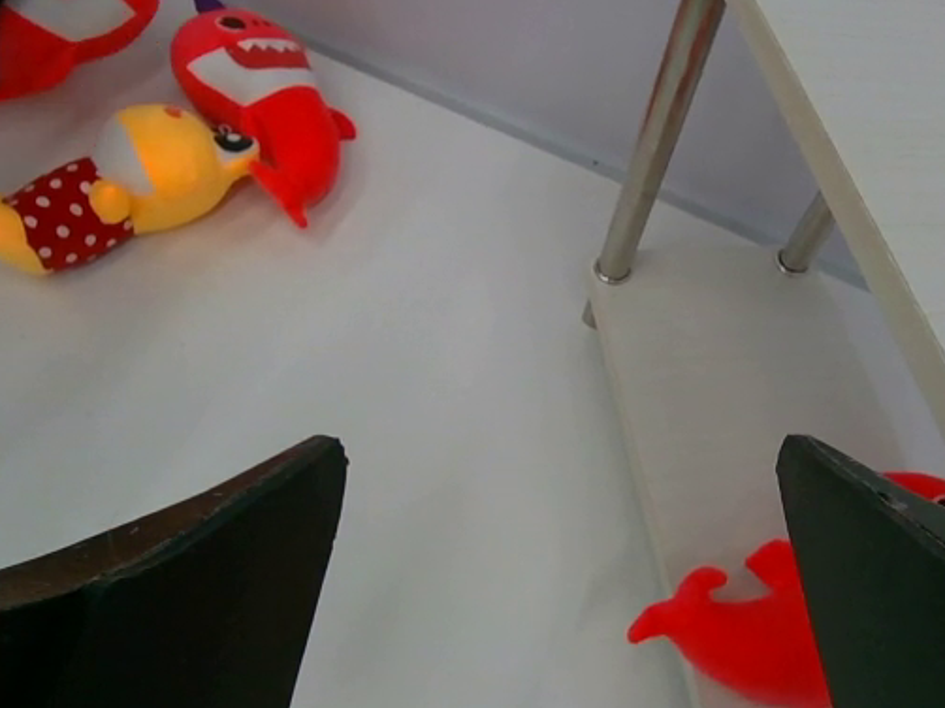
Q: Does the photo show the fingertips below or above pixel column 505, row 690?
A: above
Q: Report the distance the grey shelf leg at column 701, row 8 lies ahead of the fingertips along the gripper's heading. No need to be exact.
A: 307mm
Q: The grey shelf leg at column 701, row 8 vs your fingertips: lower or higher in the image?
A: higher
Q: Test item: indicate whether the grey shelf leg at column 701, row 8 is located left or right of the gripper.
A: right
